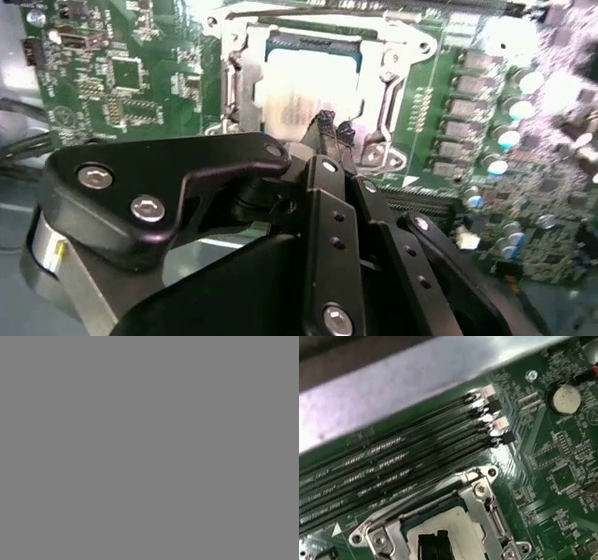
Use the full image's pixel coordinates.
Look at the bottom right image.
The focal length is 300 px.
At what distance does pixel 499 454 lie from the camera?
19.9cm

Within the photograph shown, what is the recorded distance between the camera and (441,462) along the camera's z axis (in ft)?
0.62

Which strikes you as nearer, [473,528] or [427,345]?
[427,345]

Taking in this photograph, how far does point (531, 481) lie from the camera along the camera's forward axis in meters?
0.21

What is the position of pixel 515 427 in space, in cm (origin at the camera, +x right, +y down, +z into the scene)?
(4.4, -1.4, 20.1)

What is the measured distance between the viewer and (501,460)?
20.0cm

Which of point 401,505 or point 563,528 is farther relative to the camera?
point 563,528

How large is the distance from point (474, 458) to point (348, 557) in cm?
9.9

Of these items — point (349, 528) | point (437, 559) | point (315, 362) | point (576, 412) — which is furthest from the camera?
point (576, 412)

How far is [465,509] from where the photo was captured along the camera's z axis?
0.19m

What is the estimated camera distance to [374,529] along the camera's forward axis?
0.18m

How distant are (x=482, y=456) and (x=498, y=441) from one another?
15mm

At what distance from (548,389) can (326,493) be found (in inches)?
6.26

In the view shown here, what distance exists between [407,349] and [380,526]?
15.9 centimetres

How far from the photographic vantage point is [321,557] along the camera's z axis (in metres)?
0.17

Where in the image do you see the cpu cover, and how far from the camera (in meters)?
(485,505), 0.191 meters

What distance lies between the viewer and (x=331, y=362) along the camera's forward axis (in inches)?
1.30

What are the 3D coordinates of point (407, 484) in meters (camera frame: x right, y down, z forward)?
(-0.025, 0.023, 0.184)
